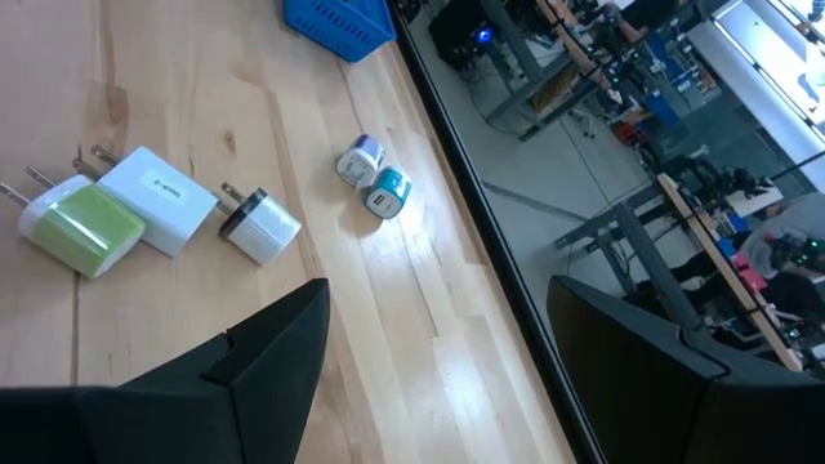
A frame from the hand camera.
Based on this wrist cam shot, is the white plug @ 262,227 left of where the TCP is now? Yes.
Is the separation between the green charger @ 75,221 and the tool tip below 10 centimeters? No.
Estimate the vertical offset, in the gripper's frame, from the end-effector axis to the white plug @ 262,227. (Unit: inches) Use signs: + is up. -1.0
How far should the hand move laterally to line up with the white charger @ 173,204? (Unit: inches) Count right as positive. -5.1
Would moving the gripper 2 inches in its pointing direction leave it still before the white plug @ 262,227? Yes.
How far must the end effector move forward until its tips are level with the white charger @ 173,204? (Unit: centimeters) 10.6
